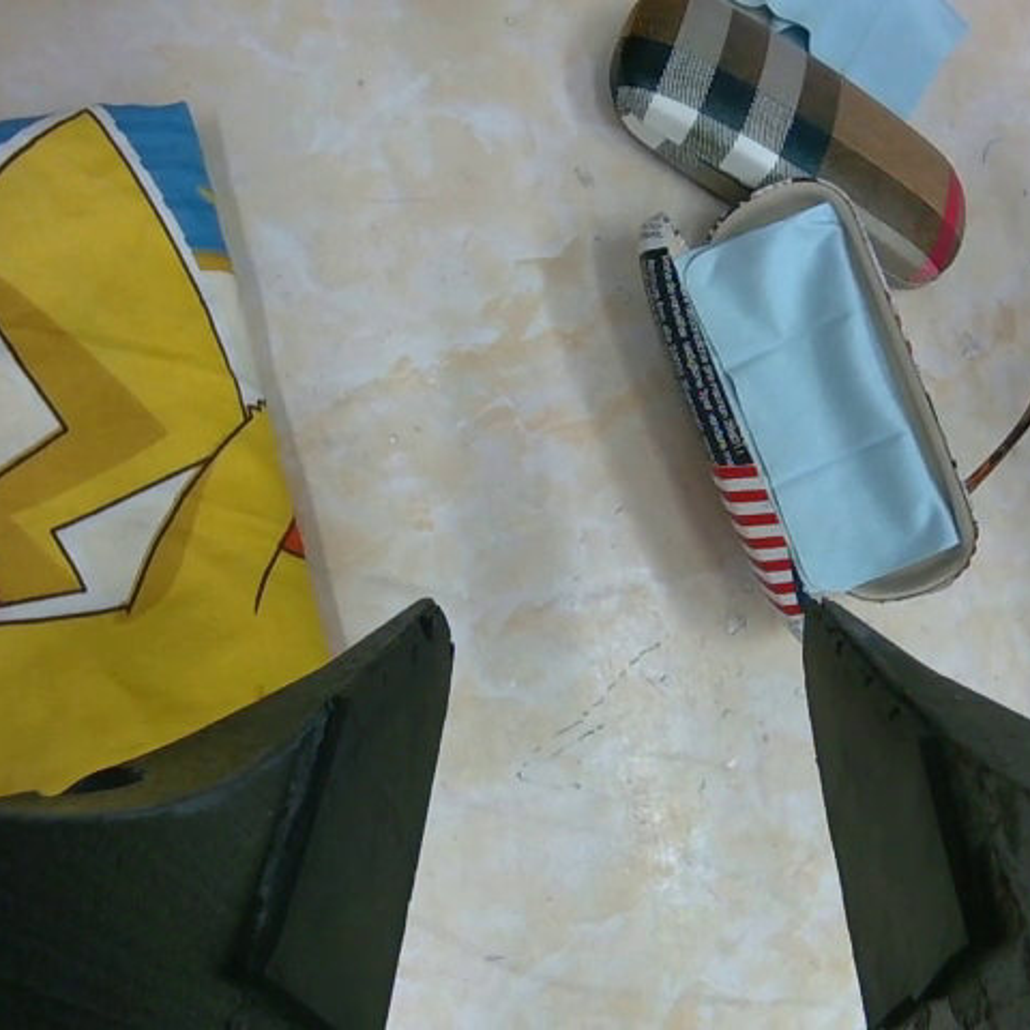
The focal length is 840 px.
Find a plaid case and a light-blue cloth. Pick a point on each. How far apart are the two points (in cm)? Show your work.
Plaid case: at (713, 91), depth ≈ 29.3 cm
Light-blue cloth: at (786, 316), depth ≈ 31.3 cm
Difference across the image ≈ 8.0 cm
Depth difference = 31.3 − 29.3 = 2.0 cm
Straight-line distance = √(difference across the image² + depth difference²) = √(8.0² + 2.0²) = 8.2 cm
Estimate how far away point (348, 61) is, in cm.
28.4
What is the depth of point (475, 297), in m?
0.29
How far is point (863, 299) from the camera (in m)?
0.30
